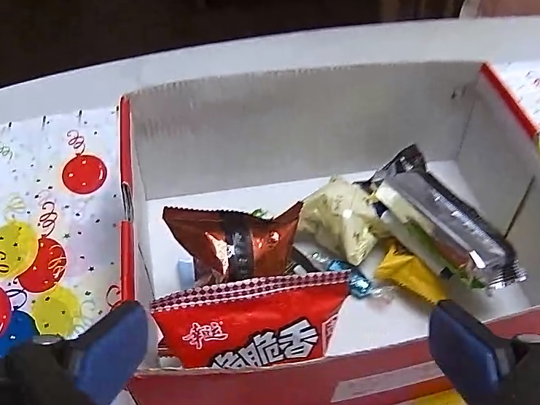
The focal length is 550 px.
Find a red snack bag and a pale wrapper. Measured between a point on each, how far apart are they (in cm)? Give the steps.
Red snack bag: at (252, 331), depth ≈ 27.2 cm
Pale wrapper: at (343, 215), depth ≈ 36.9 cm
Gap across the image ≈ 7.7 cm
Depth gap = 36.9 - 27.2 = 9.7 cm
Straight-line distance = √(gap across the image² + depth gap²) = √(7.7² + 9.7²) = 12.4 cm
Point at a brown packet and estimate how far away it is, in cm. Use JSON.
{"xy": [234, 244], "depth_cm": 30.5}
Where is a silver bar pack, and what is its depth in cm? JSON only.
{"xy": [449, 222], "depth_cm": 35.0}
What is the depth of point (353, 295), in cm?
38.0
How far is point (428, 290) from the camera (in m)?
0.361
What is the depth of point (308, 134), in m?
0.426
